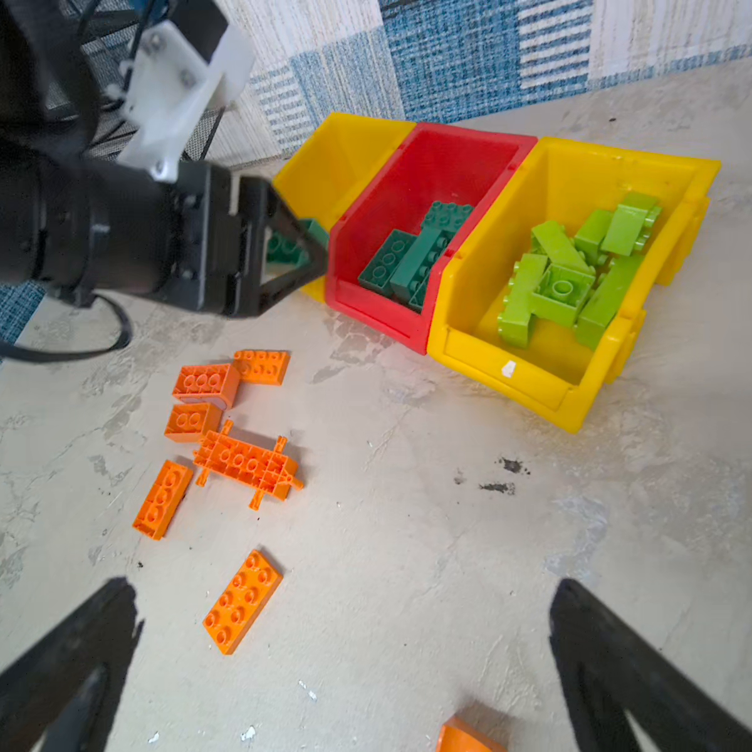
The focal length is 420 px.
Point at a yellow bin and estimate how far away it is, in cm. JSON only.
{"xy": [573, 178], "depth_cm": 33.3}
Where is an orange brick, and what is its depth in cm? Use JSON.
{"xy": [247, 593], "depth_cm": 32.2}
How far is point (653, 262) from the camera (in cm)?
25.4
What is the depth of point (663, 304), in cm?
31.7
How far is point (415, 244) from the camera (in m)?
0.39
